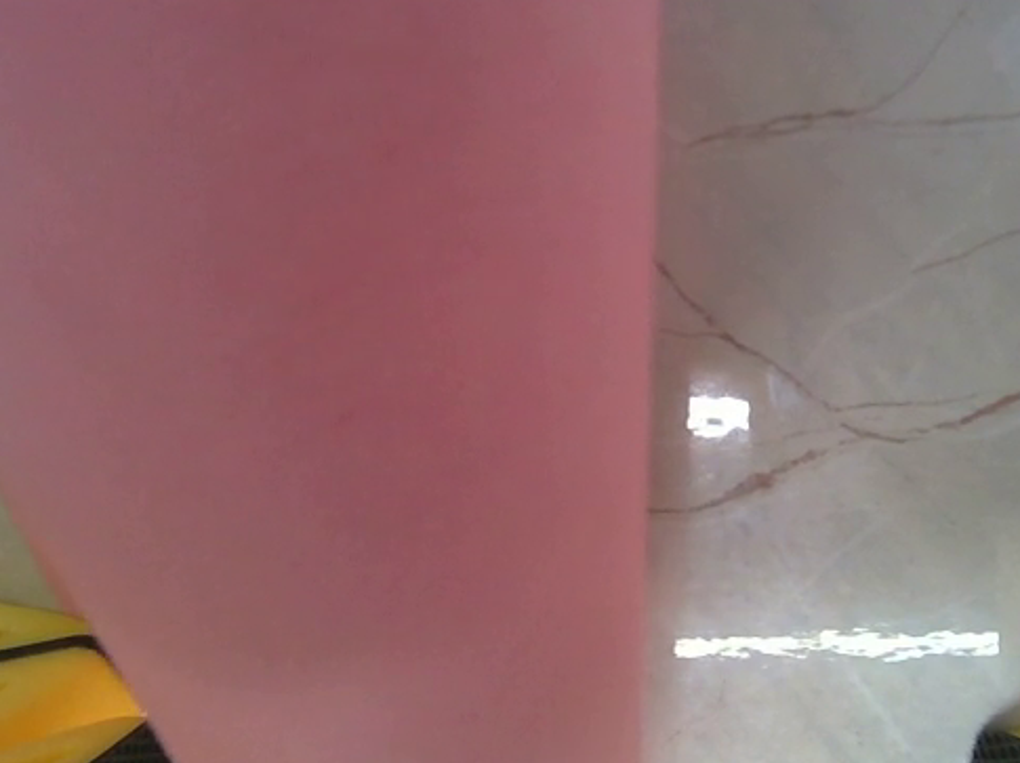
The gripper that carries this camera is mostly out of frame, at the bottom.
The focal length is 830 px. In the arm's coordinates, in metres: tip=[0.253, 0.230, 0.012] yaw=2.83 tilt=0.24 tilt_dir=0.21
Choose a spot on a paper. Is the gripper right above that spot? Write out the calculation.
Paper: pixel (333, 419)
Going straight down, the gripper lands at: (597, 714)
Gap right in the picture ≈ -0.026 m
Gap up in the picture ≈ 0.038 m
Picture right, in the arm's axes = (cos(yaw), sin(yaw)) = (cos(2.83), sin(2.83)) = (-0.952, 0.307)
Picture up, in the arm's axes = (-sin(yaw), cos(yaw)) = (-0.307, -0.952)
Move = gap right * picture right + gap up * picture up = -0.026 * (-0.952, 0.307) + 0.038 * (-0.307, -0.952) = (0.013, -0.044) m
New position = tip + move = (0.253, 0.230) + (0.013, -0.044) = (0.266, 0.186) m
Distance to move = sqrt(0.013^2 + (-0.044)^2) = 0.046 m
Lined up (within 0.02 m)? 0.046 >= 0.02, so no
